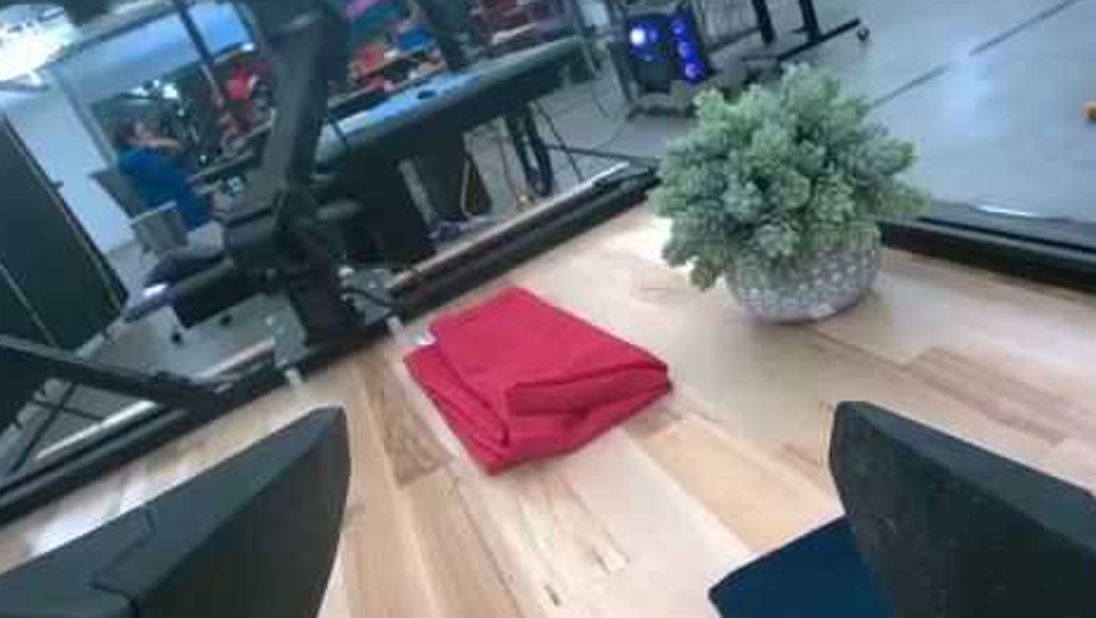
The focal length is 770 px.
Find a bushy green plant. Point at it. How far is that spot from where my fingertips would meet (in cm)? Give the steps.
Where the fingertips would meet: at (592, 431), depth ≈ 10.9 cm
Bushy green plant: at (781, 189), depth ≈ 40.0 cm
Ahead = object depth - fingertip depth = 40.0 - 10.9 = 29.1 cm
Right of the fingertips ≈ 12.7 cm
Down from the fingertips ≈ -7.6 cm
Total distance = √(ahead² + right² + down²) = √(29.1² + 12.7² + (-7.6)²) = 32.6 cm
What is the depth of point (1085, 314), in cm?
37.6
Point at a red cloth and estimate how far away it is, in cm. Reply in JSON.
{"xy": [519, 406], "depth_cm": 46.1}
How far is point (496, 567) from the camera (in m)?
0.382
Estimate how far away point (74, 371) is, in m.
0.694
